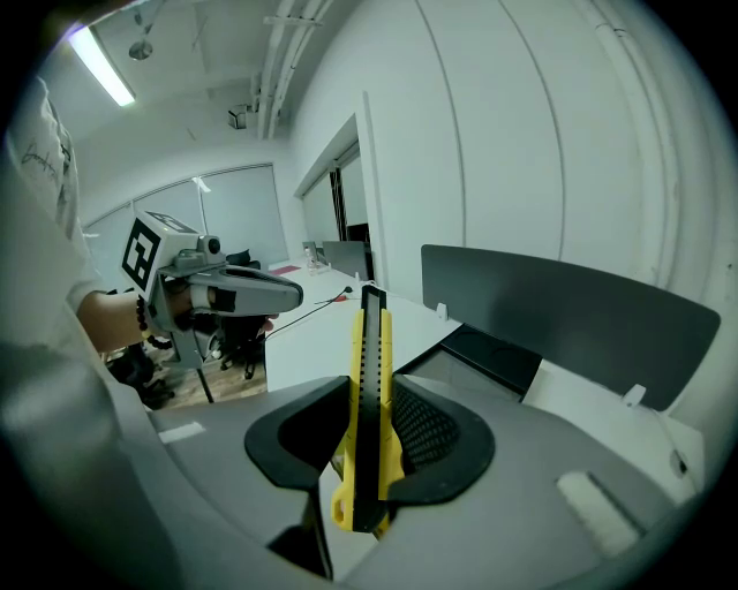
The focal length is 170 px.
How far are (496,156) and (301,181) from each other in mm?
2214

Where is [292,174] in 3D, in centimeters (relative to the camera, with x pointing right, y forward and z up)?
(-128.3, 239.9, 193.3)

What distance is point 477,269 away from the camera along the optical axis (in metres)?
0.422

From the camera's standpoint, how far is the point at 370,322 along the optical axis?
0.130 meters

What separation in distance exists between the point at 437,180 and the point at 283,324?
2.762 ft

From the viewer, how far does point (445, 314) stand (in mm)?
564

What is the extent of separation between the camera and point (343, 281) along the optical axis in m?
1.148

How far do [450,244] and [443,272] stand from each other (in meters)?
0.151

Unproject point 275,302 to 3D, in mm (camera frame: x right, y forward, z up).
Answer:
(-87, 148, -9)

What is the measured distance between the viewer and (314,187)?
2008 millimetres

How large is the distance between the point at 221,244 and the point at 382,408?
10.412ft

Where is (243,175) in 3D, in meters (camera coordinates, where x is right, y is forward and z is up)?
(-1.956, 2.038, 1.803)

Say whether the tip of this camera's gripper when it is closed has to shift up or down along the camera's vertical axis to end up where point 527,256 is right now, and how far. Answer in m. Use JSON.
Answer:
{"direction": "up", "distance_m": 0.132}

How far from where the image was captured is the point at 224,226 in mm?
2100

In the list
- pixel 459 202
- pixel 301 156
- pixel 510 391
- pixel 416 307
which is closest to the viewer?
pixel 510 391

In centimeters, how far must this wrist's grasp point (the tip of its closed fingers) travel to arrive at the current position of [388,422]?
3.9

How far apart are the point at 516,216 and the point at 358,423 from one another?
0.591m

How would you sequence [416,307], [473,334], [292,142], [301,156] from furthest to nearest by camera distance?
[292,142], [301,156], [416,307], [473,334]

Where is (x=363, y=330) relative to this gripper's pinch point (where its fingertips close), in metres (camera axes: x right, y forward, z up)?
(0.002, 0.020, 0.025)

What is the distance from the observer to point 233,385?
125.2cm

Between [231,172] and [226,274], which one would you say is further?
[231,172]

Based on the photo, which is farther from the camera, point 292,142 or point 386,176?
point 292,142

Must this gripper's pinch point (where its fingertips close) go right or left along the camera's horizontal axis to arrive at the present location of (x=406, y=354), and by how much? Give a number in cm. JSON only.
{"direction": "right", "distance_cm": 10.5}

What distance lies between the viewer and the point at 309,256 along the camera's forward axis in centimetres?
142.3

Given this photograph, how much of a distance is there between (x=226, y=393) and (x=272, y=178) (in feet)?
9.743

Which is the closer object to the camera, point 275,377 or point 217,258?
point 217,258

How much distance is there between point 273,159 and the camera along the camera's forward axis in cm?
217.6
